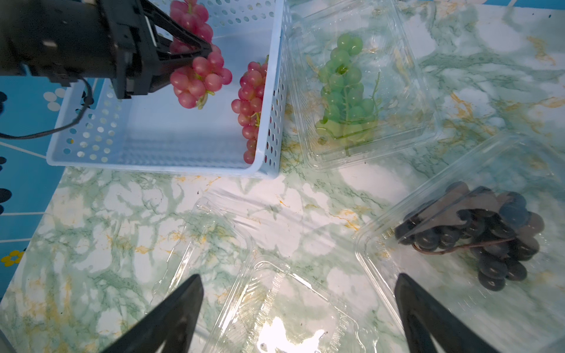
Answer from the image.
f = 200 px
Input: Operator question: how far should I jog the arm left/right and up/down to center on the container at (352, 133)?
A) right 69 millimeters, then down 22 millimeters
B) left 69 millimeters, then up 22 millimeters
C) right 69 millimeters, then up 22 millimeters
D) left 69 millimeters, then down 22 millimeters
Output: C) right 69 millimeters, then up 22 millimeters
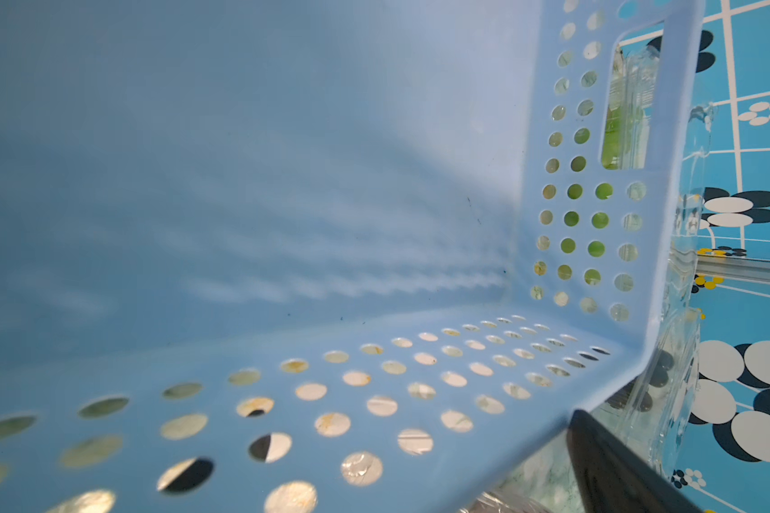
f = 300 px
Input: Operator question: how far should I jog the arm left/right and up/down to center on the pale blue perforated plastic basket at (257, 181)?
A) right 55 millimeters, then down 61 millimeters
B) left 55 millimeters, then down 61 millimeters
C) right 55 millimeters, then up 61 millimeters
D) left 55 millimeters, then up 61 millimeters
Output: D) left 55 millimeters, then up 61 millimeters
